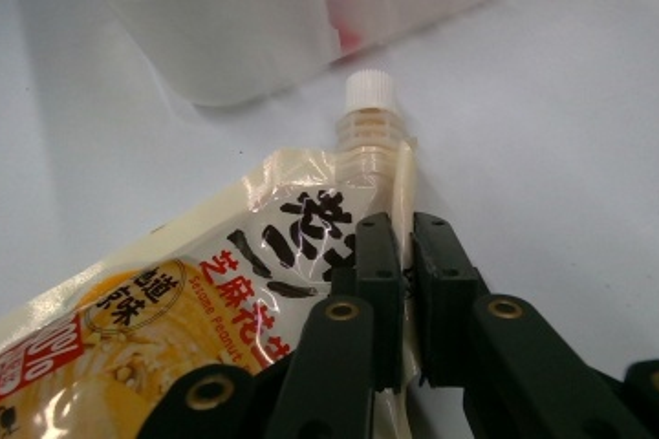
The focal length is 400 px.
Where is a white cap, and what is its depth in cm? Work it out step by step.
Position in the image: (370, 88)
Opposite edges: (345, 91), (392, 91)
Span in pixels = 392 − 345 = 47 px
Actual span ≈ 1.4 cm
Distance = focal length × actual span ÷ span in pixels = 400 × 1.4 ÷ 47 = 11.9 cm
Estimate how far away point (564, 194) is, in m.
0.12
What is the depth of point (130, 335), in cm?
9.1
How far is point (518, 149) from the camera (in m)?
0.13
